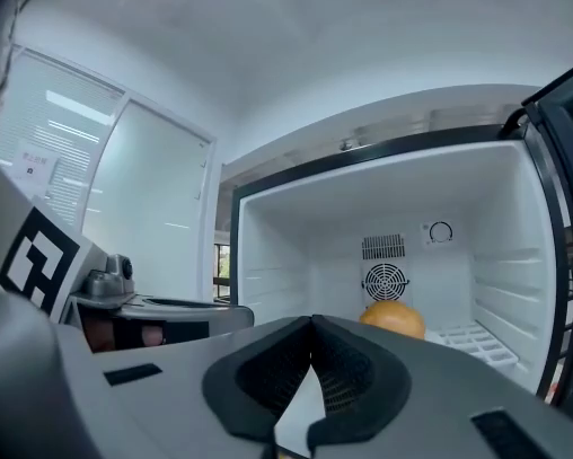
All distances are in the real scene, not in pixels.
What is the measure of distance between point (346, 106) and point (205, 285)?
196.1cm

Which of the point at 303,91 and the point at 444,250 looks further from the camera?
the point at 303,91

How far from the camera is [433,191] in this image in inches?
7.08

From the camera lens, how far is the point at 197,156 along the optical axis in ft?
5.208

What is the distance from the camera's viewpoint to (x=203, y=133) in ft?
5.180

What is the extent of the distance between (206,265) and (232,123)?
1.657 meters

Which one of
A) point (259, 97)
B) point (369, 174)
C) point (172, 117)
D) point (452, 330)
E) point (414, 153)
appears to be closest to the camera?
point (414, 153)

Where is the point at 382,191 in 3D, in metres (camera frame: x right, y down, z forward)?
(0.130, -0.054, 0.206)

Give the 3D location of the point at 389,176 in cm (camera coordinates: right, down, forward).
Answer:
(11.8, -6.3, 17.1)

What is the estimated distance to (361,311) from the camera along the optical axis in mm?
321

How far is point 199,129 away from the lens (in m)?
1.533

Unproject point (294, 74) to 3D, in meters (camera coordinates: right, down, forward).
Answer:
(0.028, -1.706, 1.519)

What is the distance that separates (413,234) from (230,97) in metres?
2.480

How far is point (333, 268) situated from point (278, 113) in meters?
1.705

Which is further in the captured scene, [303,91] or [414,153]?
[303,91]

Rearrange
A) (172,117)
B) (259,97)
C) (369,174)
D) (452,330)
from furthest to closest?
(259,97), (172,117), (452,330), (369,174)

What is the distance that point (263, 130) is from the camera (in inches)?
62.93

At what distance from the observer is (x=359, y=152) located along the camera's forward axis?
0.558ft

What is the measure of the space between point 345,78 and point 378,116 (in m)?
0.488

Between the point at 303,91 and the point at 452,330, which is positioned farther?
the point at 303,91

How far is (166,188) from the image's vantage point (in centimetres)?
134.5

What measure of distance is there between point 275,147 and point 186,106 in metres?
1.014

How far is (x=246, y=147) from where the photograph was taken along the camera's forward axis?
5.615 ft
